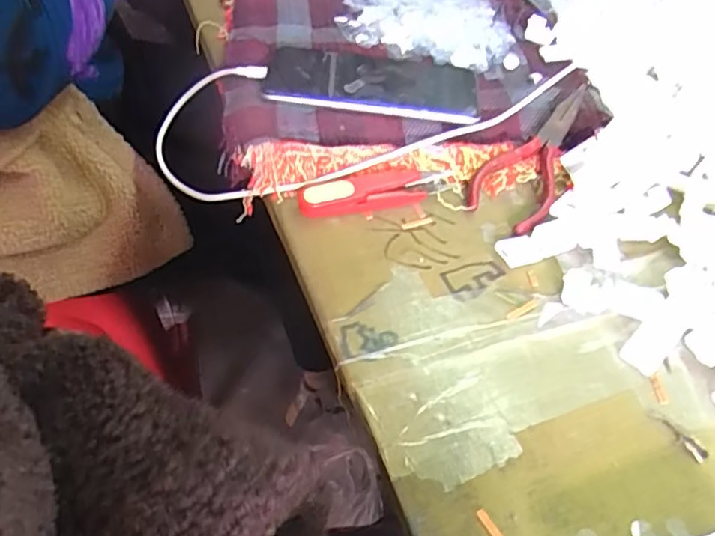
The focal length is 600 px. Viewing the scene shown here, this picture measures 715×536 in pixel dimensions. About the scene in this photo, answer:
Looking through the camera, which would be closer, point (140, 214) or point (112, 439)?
point (112, 439)

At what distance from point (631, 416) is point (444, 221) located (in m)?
0.16

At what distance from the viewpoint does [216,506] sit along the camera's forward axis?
20.6 cm

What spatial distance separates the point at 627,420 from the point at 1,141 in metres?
0.51

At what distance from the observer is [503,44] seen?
0.52 m

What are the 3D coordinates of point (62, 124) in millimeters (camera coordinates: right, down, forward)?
(-280, -136, 572)

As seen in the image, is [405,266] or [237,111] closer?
[405,266]

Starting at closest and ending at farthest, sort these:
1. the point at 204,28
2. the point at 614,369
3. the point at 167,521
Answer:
the point at 167,521, the point at 614,369, the point at 204,28

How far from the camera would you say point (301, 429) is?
82.7 cm

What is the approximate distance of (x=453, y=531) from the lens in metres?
0.27

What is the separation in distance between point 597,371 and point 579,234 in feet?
0.34

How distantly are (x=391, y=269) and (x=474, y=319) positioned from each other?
58 mm

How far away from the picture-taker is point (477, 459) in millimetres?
295

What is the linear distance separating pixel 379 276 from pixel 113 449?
0.18 meters

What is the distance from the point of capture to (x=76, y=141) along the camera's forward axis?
0.58 metres

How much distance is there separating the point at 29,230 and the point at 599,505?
0.52 metres

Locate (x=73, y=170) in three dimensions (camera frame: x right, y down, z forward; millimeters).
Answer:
(-268, -92, 568)

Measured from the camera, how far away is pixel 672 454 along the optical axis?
0.30 metres

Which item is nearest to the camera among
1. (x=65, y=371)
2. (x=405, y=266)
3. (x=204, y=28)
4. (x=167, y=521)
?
(x=167, y=521)

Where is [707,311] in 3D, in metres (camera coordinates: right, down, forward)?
(0.208, 0.026, 0.358)

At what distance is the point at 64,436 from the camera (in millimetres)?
228

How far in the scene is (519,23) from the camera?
53.5 centimetres

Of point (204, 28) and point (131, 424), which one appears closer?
point (131, 424)
